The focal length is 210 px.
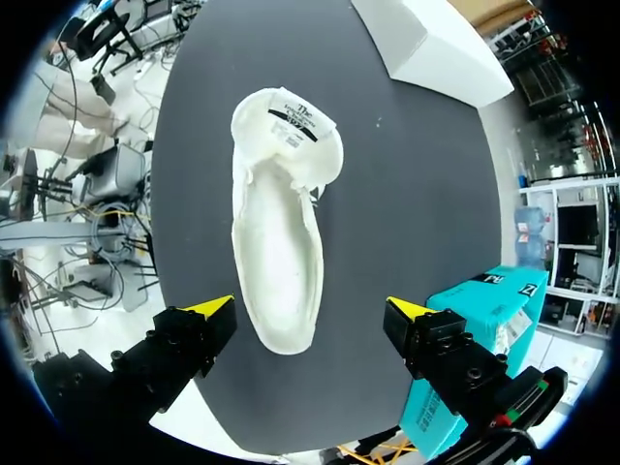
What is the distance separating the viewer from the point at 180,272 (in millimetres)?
233

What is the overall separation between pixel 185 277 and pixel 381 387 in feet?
1.283

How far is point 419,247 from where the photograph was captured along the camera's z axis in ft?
0.960

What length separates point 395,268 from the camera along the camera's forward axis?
284 mm

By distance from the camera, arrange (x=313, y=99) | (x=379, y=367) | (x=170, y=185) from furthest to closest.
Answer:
(x=379, y=367) > (x=313, y=99) > (x=170, y=185)

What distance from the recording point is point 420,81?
0.930ft

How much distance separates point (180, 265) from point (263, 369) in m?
0.194

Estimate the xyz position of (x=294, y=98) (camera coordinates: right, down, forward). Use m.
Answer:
(-0.008, -0.066, 0.089)

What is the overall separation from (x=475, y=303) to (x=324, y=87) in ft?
1.331

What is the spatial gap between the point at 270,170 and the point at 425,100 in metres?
0.340

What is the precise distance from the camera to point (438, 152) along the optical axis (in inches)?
11.90

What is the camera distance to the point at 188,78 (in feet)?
0.745

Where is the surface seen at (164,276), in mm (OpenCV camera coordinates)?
(-204, 68, 228)

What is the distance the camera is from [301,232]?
248mm

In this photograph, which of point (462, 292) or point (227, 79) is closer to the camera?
point (227, 79)

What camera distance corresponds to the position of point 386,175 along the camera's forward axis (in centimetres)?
28.2

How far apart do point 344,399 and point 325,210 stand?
0.340 meters

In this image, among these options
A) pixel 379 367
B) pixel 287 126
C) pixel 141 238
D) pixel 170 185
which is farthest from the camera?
pixel 141 238

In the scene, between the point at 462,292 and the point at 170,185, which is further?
the point at 462,292

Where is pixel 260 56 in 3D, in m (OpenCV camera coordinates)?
(-0.084, -0.287, 0.247)

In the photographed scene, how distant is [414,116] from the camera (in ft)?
0.965

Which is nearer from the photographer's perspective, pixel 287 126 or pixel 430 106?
pixel 287 126

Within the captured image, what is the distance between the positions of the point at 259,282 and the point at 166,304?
6.09 inches
